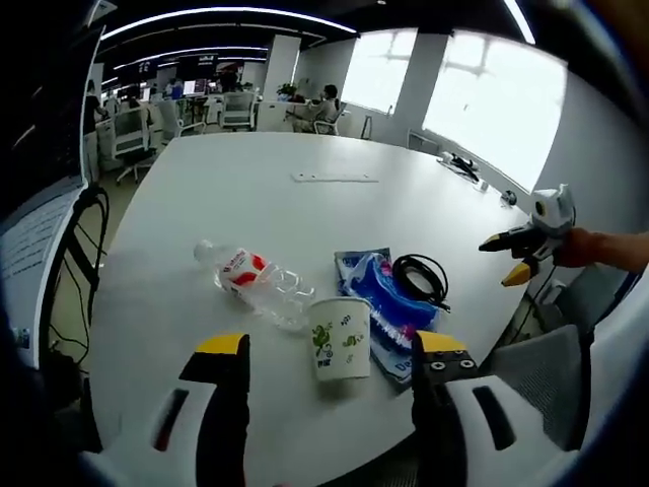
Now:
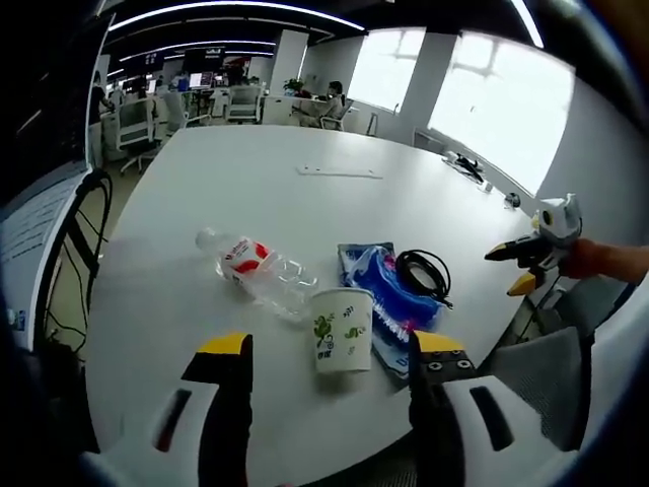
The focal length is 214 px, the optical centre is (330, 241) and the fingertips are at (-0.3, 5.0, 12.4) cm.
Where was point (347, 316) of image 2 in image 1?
[344, 324]
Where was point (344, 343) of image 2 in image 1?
[342, 351]
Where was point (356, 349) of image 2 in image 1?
[354, 357]
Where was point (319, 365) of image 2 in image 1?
[319, 373]
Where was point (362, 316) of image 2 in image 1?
[359, 324]
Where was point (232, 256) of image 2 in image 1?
[230, 269]
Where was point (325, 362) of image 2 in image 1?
[324, 370]
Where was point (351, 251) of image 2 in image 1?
[348, 258]
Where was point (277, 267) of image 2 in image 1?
[274, 278]
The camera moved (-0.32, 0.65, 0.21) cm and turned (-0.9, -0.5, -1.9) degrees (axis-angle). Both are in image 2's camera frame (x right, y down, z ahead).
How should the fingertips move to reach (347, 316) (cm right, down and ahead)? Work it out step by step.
Match in image 1: (344, 324)
Lens distortion: small
With the camera's turn undone = (344, 324) rotated by (0.9, 0.5, 1.9) degrees = (343, 321)
Shift in y = 321 - 316 = 5 px, too small to triangulate
Depth by eye ≈ 19.1 cm
Right of the camera ≈ 1.5 cm
Down from the camera ≈ 6.9 cm
Offset = (right, down, depth) - fingertips = (1.5, 6.9, 19.1) - (-0.3, 5.0, 12.4) = (1.8, 1.9, 6.7) cm
If I closed now, would that point be between the fingertips? no
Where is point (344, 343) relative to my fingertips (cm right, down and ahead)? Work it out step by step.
Match in image 1: (342, 351)
Lens distortion: small
With the camera's turn undone = (342, 351) rotated by (0.9, 0.5, 1.9) degrees = (340, 347)
Shift in x = 340 - 344 = -4 px, too small to triangulate
Depth by eye ≈ 17.6 cm
Right of the camera ≈ 1.2 cm
Down from the camera ≈ 9.1 cm
Offset = (right, down, depth) - fingertips = (1.2, 9.1, 17.6) - (-0.3, 5.0, 12.4) = (1.5, 4.1, 5.2) cm
If I closed now, would that point be between the fingertips? no
